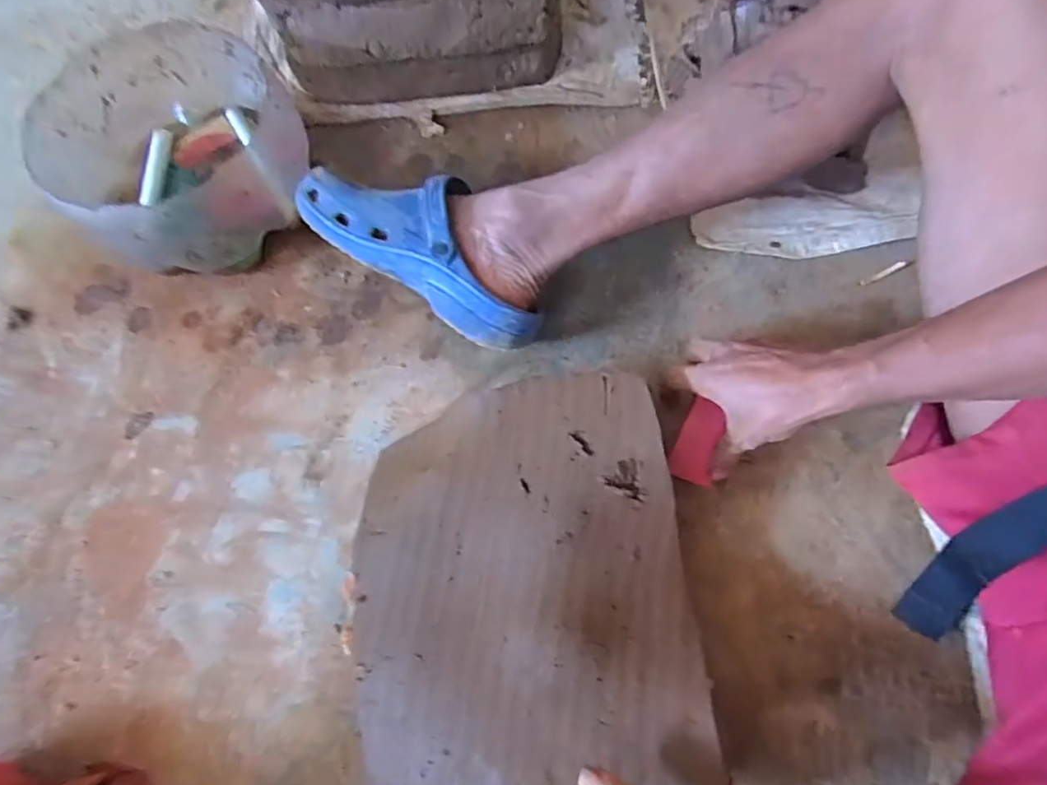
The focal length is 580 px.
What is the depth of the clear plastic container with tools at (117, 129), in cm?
60.5
